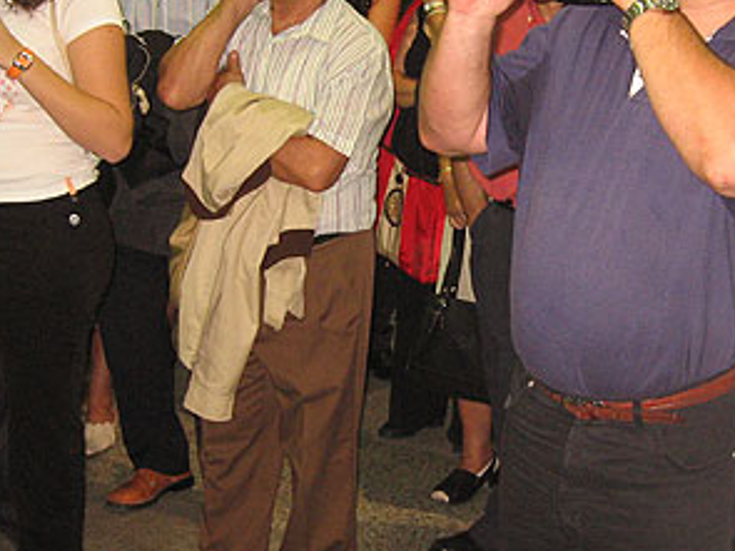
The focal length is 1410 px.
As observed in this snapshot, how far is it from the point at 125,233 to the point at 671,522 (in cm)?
260

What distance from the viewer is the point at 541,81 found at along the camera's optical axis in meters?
2.58

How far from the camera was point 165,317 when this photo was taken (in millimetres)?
4804

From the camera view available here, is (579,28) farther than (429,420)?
No

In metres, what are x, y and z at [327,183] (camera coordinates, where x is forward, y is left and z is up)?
(3.71, 0.10, 0.24)

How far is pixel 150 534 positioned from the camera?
4.62 metres

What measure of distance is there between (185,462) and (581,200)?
2813 millimetres

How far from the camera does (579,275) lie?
93.8 inches

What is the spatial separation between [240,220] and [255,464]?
687 millimetres

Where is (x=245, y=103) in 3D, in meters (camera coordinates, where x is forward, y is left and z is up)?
(3.78, 0.32, 0.45)

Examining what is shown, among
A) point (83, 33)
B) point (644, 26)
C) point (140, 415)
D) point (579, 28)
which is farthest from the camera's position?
point (140, 415)

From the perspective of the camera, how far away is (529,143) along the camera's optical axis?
8.43ft

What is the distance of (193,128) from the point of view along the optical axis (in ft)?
14.1

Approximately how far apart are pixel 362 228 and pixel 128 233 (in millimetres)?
996

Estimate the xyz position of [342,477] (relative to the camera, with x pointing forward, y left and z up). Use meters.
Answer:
(3.94, 0.07, -0.55)

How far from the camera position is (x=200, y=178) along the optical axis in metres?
3.80

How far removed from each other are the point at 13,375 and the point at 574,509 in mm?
1687

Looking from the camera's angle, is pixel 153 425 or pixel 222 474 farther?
pixel 153 425

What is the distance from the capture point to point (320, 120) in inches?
146

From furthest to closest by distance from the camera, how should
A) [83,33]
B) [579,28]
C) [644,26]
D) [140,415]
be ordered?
[140,415], [83,33], [579,28], [644,26]

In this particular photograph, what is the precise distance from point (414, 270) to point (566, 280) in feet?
7.74

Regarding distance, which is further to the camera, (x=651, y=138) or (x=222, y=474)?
(x=222, y=474)

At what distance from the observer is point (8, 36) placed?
3.40 metres
